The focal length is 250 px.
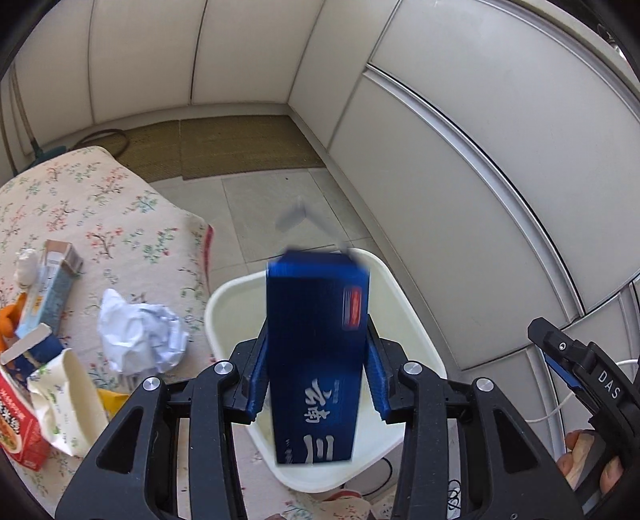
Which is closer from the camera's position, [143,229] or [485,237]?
[143,229]

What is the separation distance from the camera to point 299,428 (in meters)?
0.078

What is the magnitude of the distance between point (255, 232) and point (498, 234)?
1.755 feet

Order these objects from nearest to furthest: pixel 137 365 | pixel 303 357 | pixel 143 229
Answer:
1. pixel 303 357
2. pixel 137 365
3. pixel 143 229

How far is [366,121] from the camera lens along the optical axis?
0.558 meters

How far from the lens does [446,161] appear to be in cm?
40.4

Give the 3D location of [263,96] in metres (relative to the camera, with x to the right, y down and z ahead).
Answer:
(-0.227, -0.665, 0.814)

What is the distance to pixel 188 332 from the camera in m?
0.194

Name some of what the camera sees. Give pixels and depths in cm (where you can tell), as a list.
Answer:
- white bin [224, 303]: 22.7 cm
- red packet [15, 431]
- tall blue carton [315, 360]: 8.5 cm
- floral-clothed table [119, 223]: 22.0 cm
- small box [55, 280]
- paper cup [72, 400]

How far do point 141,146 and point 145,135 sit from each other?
7.2cm

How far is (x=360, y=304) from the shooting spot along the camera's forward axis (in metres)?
0.091

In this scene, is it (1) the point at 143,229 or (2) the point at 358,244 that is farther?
(2) the point at 358,244

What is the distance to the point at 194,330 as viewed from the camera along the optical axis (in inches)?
7.77

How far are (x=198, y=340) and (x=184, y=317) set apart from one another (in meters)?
0.026

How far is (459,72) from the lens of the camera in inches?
11.92

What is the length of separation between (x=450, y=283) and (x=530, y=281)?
18.1 centimetres

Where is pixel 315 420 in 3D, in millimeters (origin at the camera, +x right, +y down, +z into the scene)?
(-2, 60, 80)

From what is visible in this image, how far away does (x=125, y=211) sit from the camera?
0.768ft
